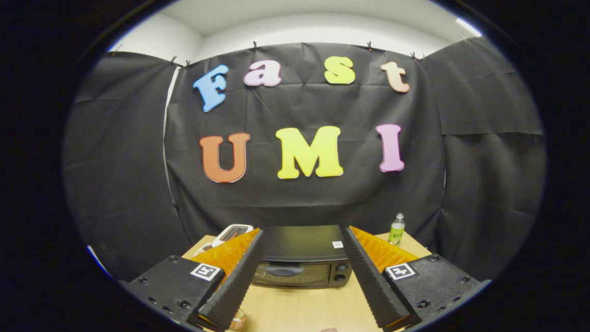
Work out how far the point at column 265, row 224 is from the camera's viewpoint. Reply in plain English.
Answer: The point at column 265, row 224 sits about 85.0 cm away.
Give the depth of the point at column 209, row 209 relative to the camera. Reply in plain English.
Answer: It's 84.0 cm away.
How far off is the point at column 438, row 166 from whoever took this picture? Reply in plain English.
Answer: It's about 78.4 cm away.
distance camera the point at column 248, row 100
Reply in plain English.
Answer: 87.0 cm.
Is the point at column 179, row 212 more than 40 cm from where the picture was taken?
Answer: yes
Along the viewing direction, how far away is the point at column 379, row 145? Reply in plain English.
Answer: Close to 84.3 cm.
